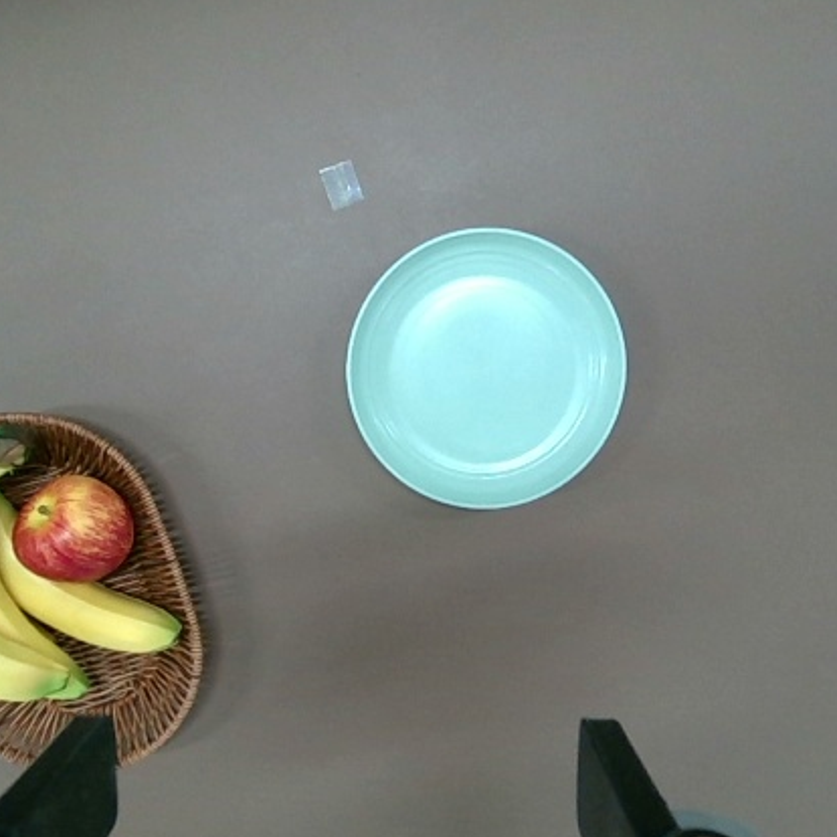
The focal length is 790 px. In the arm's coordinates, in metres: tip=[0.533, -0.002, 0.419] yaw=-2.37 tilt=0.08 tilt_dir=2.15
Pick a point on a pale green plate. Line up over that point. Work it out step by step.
Pale green plate: at (488, 348)
Going straight down, the gripper lands at: (393, 433)
Offset right in the picture ≈ 0.070 m
Offset up in the picture ≈ 0.060 m
Picture right, in the arm's axes = (cos(yaw), sin(yaw)) = (cos(-2.37), sin(-2.37)) = (-0.717, -0.697)
Picture up, in the arm's axes = (-sin(yaw), cos(yaw)) = (0.697, -0.717)
Move = offset right * picture right + offset up * picture up = 0.070 * (-0.717, -0.697) + 0.060 * (0.697, -0.717) = (-0.008, -0.092) m
Goal = tip + move = (0.533, -0.002) + (-0.008, -0.092) = (0.525, -0.094) m
Length of the move = sqrt((-0.008)^2 + (-0.092)^2) = 0.092 m
Lined up already (within 0.02 m)? 0.092 >= 0.02, so no
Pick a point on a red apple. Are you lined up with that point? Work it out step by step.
Red apple: at (75, 530)
Going straight down, the gripper lands at: (393, 433)
Offset right in the picture ≈ -0.212 m
Offset up in the picture ≈ -0.053 m
Picture right, in the arm's axes = (cos(yaw), sin(yaw)) = (cos(-2.37), sin(-2.37)) = (-0.717, -0.697)
Picture up, in the arm's axes = (-sin(yaw), cos(yaw)) = (0.697, -0.717)
Move = offset right * picture right + offset up * picture up = -0.212 * (-0.717, -0.697) + (-0.053) * (0.697, -0.717) = (0.115, 0.186) m
Goal = tip + move = (0.533, -0.002) + (0.115, 0.186) = (0.648, 0.184) m
Length of the move = sqrt(0.115^2 + 0.186^2) = 0.219 m
Lined up (within 0.02 m)? 0.219 >= 0.02, so no
